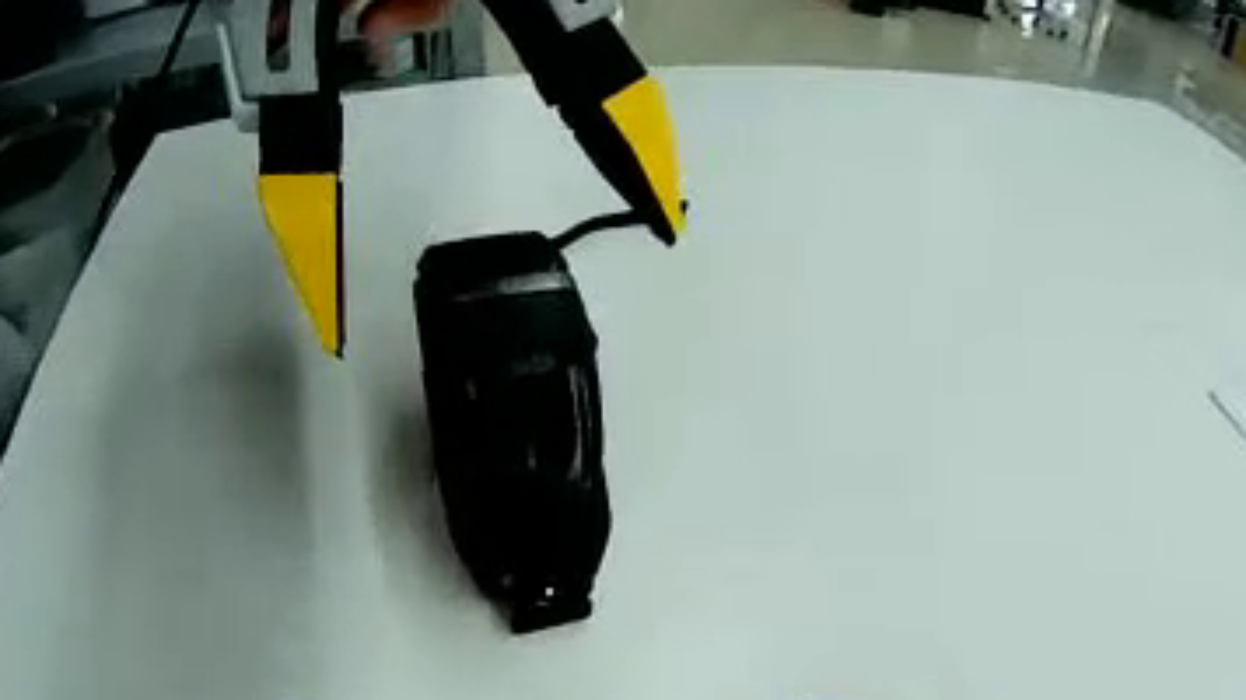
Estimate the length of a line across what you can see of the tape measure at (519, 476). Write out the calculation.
Actual size ≈ 11.1 cm
Edge pixels: (497, 234), (534, 628)
Size in the image = √((534 - 497)² + (628 - 234)²) = 396 px
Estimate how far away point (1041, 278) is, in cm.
35.3
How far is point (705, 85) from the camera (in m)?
0.544
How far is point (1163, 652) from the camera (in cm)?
18.0
